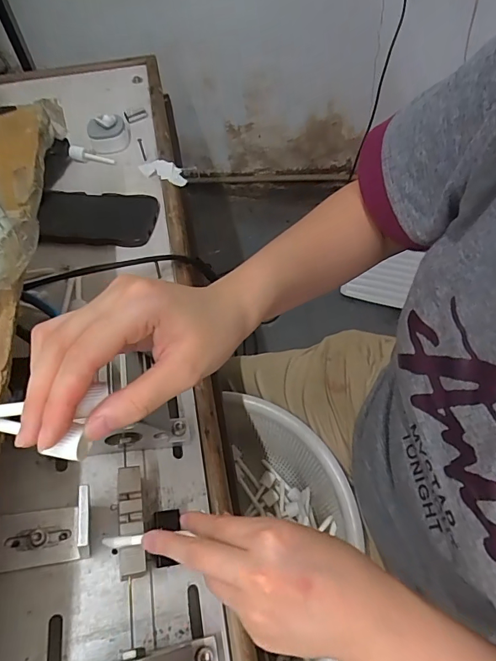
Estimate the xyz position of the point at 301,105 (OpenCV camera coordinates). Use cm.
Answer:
(17.1, -72.1, 133.9)

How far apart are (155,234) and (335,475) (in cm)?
37.1

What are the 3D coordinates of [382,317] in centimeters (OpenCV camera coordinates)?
(40.4, -4.0, 126.0)

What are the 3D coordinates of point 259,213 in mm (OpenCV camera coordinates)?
(42, -449, 1615)

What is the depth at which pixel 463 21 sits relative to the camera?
0.978m

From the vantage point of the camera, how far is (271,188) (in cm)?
160.4

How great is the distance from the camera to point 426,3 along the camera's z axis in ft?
2.965

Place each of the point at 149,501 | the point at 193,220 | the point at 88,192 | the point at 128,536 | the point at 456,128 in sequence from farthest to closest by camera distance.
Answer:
the point at 193,220, the point at 88,192, the point at 149,501, the point at 128,536, the point at 456,128

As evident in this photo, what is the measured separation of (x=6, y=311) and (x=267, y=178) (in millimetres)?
1421

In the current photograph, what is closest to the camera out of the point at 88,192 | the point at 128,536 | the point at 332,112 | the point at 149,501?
the point at 128,536

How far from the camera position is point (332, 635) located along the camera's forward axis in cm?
22.5

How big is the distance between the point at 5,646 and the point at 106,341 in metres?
0.217

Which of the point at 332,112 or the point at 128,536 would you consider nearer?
the point at 128,536

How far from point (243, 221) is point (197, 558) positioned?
56.50 inches

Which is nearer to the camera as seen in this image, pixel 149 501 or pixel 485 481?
pixel 485 481

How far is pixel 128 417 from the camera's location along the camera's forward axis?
0.213 meters

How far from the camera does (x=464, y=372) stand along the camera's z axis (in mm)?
247

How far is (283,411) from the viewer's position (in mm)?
574

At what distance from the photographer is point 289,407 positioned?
0.576 m

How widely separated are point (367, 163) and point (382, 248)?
75mm

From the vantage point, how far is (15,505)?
0.991 feet

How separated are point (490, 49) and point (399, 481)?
299mm

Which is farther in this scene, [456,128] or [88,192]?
[88,192]
